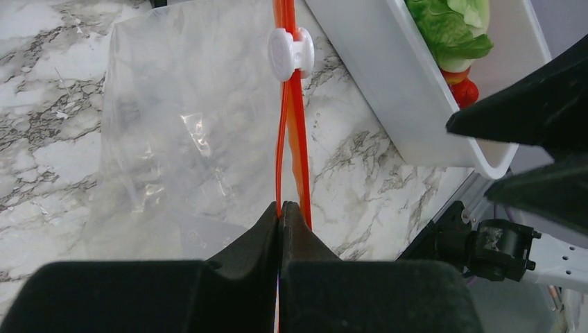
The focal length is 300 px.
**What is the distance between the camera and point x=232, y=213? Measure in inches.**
approximately 14.1 in

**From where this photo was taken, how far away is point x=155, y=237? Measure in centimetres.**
approximately 31.4 cm

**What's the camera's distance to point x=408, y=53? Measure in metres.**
approximately 0.352 m

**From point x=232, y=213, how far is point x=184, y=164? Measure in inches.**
approximately 3.1 in

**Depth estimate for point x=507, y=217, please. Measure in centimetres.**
approximately 66.3 cm

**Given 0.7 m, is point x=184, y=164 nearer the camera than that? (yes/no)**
yes

